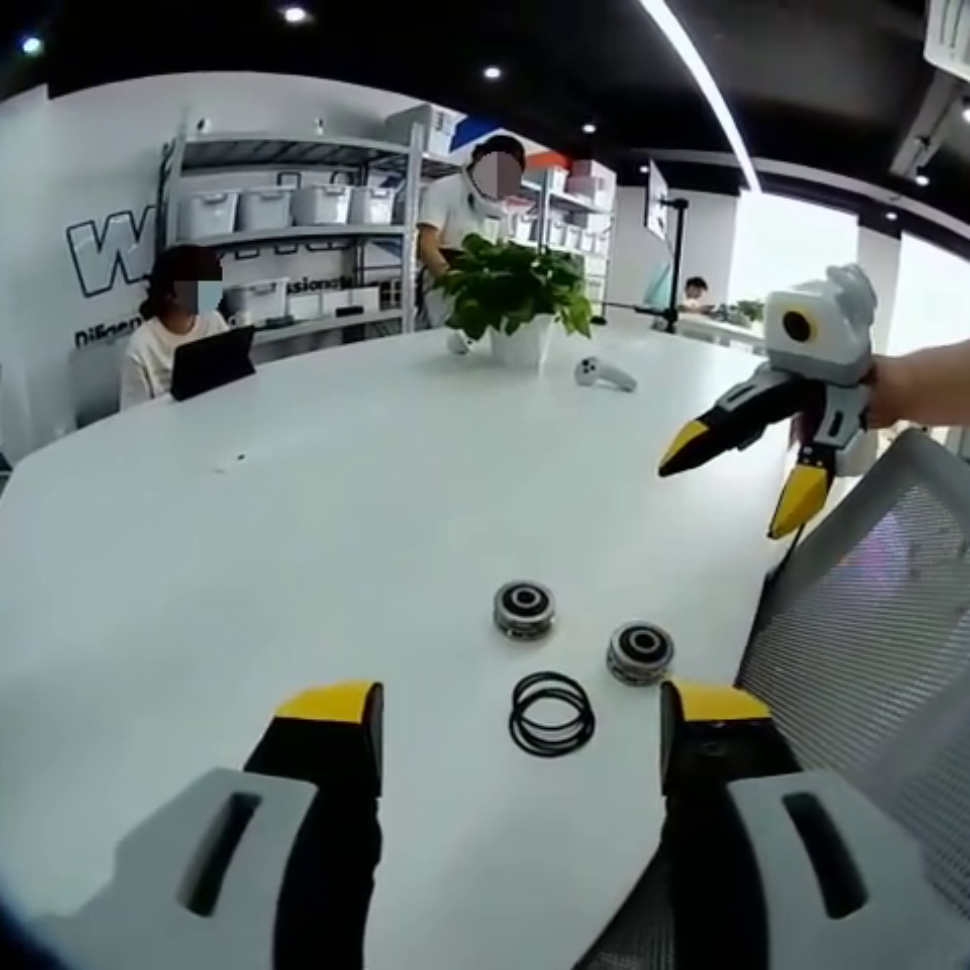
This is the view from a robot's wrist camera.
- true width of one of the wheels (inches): 1.6
